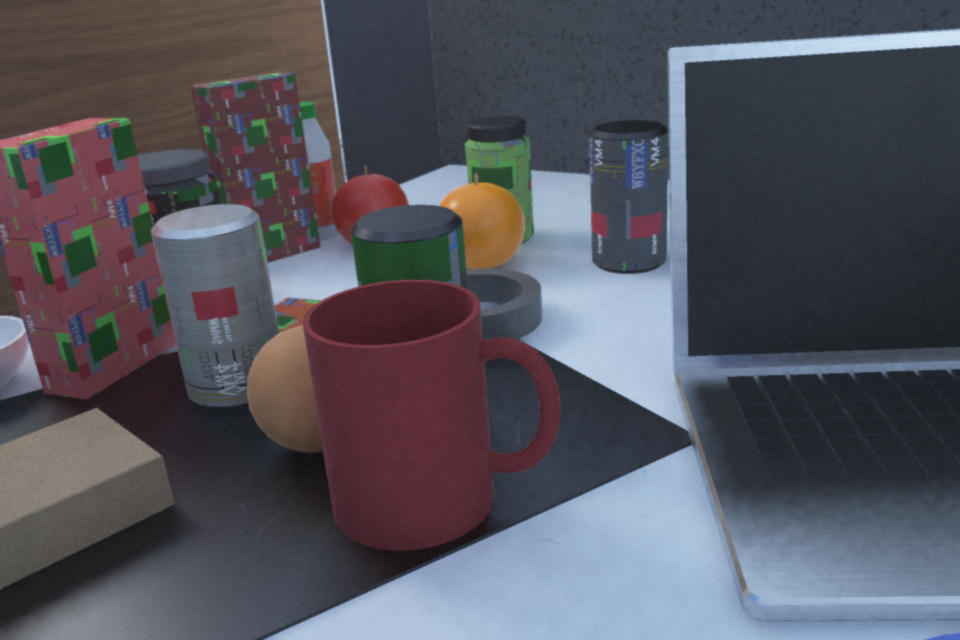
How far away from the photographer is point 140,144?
1.03 meters

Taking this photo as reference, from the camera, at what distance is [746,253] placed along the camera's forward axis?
533 millimetres

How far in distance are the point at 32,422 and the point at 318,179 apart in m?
0.40

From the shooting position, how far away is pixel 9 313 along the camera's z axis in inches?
36.50

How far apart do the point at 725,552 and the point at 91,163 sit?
46.6 cm

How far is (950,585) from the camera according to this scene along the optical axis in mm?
354

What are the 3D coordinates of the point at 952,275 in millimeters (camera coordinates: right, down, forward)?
(287, -27, 526)

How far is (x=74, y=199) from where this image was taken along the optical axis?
0.57 meters

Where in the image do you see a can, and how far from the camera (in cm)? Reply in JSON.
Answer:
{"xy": [629, 195], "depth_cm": 72.1}

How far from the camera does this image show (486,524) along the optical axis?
43.1 centimetres

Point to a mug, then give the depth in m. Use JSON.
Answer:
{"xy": [413, 410], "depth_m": 0.388}

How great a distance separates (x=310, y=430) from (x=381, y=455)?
3.51 inches

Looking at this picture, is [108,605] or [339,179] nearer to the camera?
[108,605]

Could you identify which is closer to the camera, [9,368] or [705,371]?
[705,371]

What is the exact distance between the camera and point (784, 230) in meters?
0.53

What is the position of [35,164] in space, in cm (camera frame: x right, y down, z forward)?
(-27.7, -9.7, 53.8)

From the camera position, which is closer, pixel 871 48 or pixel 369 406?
pixel 369 406

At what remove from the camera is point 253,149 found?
81.2 centimetres

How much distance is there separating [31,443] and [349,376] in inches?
8.40
